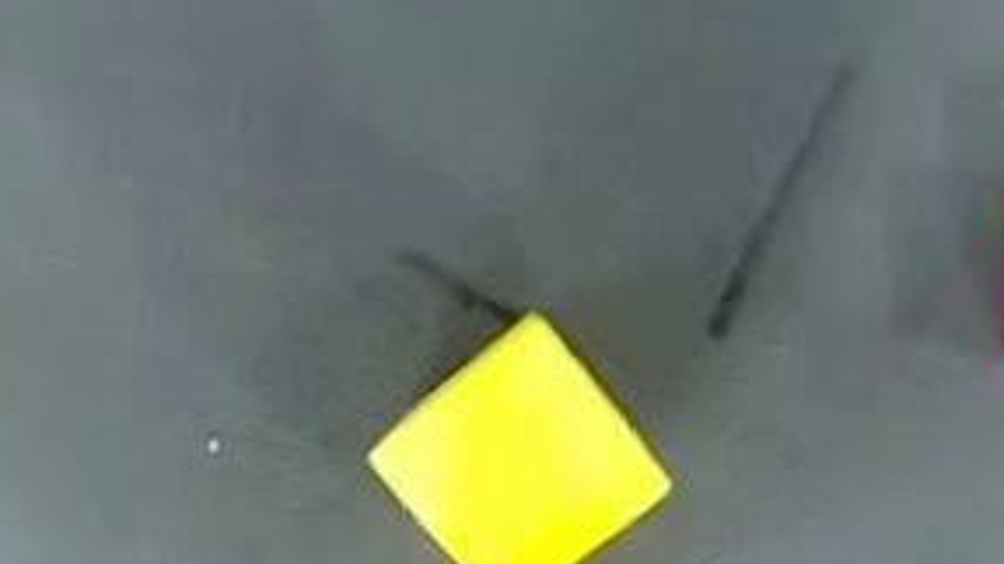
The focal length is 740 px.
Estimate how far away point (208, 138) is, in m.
0.12
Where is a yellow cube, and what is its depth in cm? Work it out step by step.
Position in the image: (515, 464)
Edge pixels: (447, 379), (589, 553)
Size in pixels = sqrt((589 - 447)**2 + (553 - 379)**2) = 225 px
True size ~ 3.1 cm
Depth = focal length * true size / size in pixels = 740 * 3.1 / 225 = 10.2 cm
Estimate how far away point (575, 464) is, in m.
0.10
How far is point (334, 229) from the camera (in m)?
0.12
